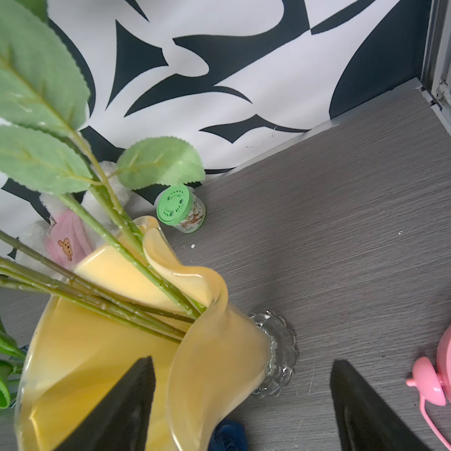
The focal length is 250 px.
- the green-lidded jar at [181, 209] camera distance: 408 mm
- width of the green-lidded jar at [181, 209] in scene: 84 mm
